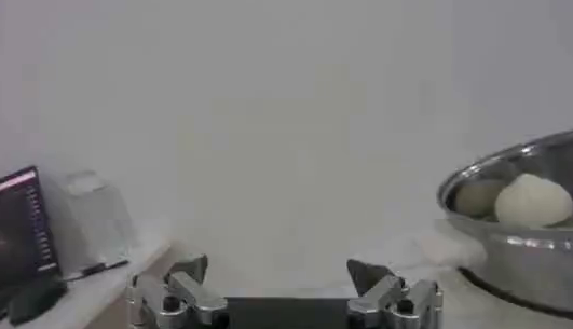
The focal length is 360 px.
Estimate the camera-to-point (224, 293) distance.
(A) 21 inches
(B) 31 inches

B

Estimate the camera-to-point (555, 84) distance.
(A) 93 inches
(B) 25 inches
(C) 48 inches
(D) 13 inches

B

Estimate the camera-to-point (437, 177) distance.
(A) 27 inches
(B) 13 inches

A

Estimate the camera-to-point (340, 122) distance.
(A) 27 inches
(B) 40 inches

A

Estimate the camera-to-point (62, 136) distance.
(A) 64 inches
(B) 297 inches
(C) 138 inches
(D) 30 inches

D

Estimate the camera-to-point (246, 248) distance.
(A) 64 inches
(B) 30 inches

B

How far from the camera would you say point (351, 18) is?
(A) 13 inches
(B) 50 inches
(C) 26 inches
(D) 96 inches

C

